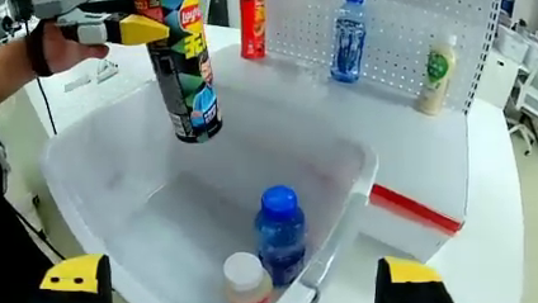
ok so the pale drink bottle at (437,80) and the white shopping basket, which one is further away from the camera in this shot
Reply in plain English.
Seen from the camera, of the pale drink bottle at (437,80) and the white shopping basket the further one is the pale drink bottle.
How far off is the white-capped bottle at (244,287) from whoever took this picture? Roughly is fine. Reply in plain English.
The distance from the camera to the white-capped bottle at (244,287) is 235 mm.
How far is the white shopping basket at (132,278) away from the blue-capped bottle at (281,233)? Roughly is fine. Reply in plain English.
As the crow flies, the white shopping basket to the blue-capped bottle at (281,233) is 166 mm.
Give me the depth of the red chip can. Roughly is fine. Reply in plain English.
Looking through the camera, the red chip can is about 631 mm away.
Give your best guess for how wide the blue-capped bottle at (281,233) is. Roughly is fine. Reply in plain English.
The width of the blue-capped bottle at (281,233) is 57 mm.
